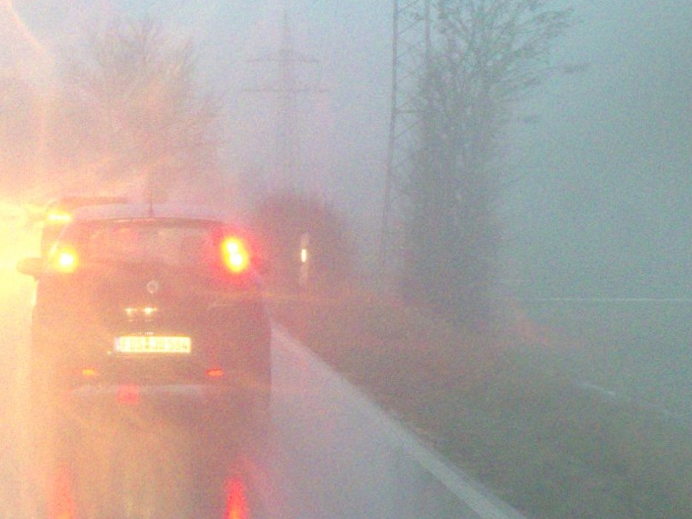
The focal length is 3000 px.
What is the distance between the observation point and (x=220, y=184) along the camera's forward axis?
19570mm

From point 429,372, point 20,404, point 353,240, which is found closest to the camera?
point 20,404

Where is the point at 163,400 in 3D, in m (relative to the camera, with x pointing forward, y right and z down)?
(19.47, -1.19, 0.91)

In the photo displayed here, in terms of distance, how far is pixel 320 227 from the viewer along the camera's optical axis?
42684 mm

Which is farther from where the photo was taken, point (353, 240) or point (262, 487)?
point (353, 240)

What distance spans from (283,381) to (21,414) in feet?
5.62

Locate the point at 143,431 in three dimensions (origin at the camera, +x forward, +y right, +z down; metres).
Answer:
(19.55, -1.32, 1.12)

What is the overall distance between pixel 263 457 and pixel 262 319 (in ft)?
2.99

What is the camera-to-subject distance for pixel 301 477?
19.5m

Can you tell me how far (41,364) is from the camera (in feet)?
64.0

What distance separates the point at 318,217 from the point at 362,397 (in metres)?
23.2

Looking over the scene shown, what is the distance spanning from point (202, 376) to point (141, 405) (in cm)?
44

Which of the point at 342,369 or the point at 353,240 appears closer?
the point at 342,369

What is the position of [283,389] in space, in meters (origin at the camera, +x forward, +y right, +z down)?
(19.64, -0.41, 0.85)

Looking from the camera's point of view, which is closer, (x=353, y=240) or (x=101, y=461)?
(x=101, y=461)

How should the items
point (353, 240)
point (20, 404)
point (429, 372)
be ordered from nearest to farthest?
point (20, 404)
point (429, 372)
point (353, 240)

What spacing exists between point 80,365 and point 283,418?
4.48 feet

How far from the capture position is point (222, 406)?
19.6 metres

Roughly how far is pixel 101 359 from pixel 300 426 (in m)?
1.36

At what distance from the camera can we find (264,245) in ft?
64.6

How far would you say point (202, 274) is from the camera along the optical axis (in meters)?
19.6

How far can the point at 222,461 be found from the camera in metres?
19.6

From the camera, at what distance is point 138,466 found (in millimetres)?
19539
